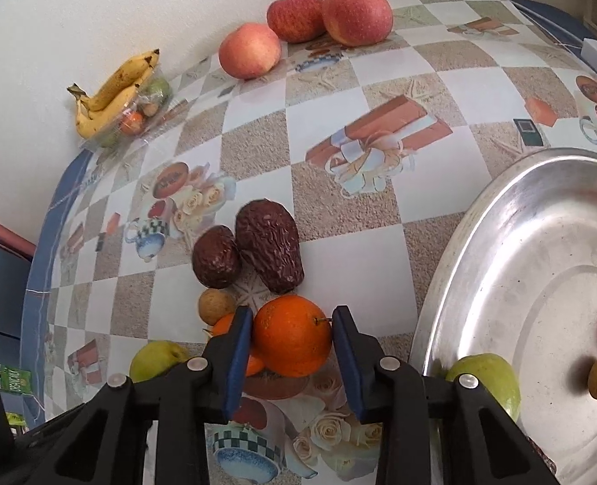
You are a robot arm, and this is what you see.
Q1. Who's farther from the camera here, the desk located at x=379, y=74 or the small tan fruit located at x=216, y=306?
[a] the small tan fruit
[b] the desk
A1. b

Q2. Tell me the distance from the viewpoint to the steel tray located at x=489, y=224.
[a] 0.178 m
[b] 0.059 m
[c] 0.034 m
[d] 0.102 m
A2. d

Q3. From this vantage point, how far off is pixel x=335, y=210?
[a] 0.079 m
[b] 0.038 m
[c] 0.165 m
[d] 0.018 m
A3. c

Q4. From where this photo was taken, how far away is pixel x=393, y=79?
[a] 0.350 m
[b] 0.180 m
A4. b

